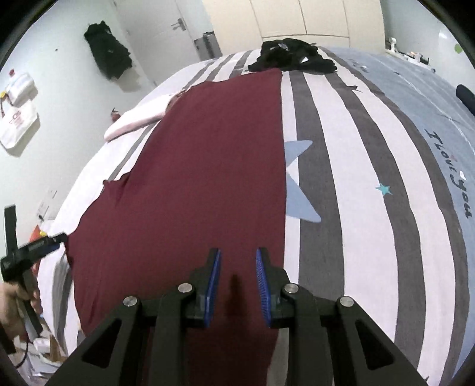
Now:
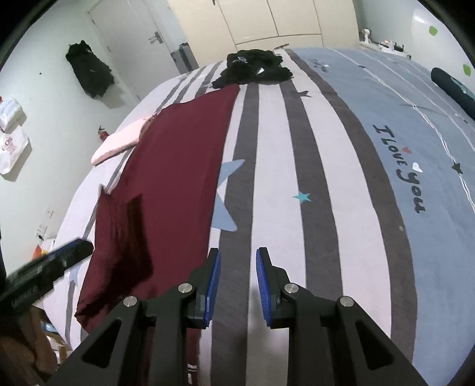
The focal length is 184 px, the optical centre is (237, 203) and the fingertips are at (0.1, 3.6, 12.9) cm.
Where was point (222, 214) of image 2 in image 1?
[299, 199]
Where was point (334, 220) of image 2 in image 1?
[413, 217]
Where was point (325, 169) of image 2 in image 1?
[397, 162]
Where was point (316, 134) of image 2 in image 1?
[379, 126]
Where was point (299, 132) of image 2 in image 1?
[362, 122]
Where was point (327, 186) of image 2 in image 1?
[402, 181]
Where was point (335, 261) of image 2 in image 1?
[418, 258]
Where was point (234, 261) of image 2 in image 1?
[321, 257]
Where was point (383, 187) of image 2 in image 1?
[443, 189]
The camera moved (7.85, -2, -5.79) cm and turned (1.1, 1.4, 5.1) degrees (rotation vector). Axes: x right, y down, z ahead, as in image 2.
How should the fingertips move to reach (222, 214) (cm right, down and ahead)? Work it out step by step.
Same point in image 1: (299, 199)
Lens distortion: small
Without the rotation = (299, 199) rotated by (-1.1, -1.4, -5.1) degrees = (294, 197)
Parallax in x = 294 − 222 = 72 px
Pixels from centre = 294 − 237 = 57 px
Depth = (focal length × move right − pixels from centre × move ahead) / parallax = (184 × 7.85 − 57 × (-5.79)) / 72 = (1444.4 − (-330.03)) / 72 = 1774.43 / 72 = 24.6 cm
Right of the camera = (x − centre x) × depth / focal length = (222 − 237) × 24.6 / 184 = -2.0 cm
Down from the camera = (y − centre y) × depth / focal length = (214 − 203) × 24.6 / 184 = 1.5 cm
From the fingertips = (right, down, depth) − fingertips = (-2.0, 1.5, 24.6) − (0.1, 3.6, 12.9) = (-2.1, -2.1, 11.7) cm
Would closing now pinch that exact spot? no
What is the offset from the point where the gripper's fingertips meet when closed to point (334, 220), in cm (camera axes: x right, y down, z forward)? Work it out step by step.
Same point in image 1: (413, 217)
Lens distortion: too large to triangulate
Depth by eye ≈ 19.1 cm
Right of the camera ≈ 11.2 cm
Down from the camera ≈ 2.0 cm
From the fingertips = (right, down, depth) − fingertips = (11.2, 2.0, 19.1) − (0.1, 3.6, 12.9) = (11.1, -1.6, 6.2) cm
Would closing now pinch that exact spot? no
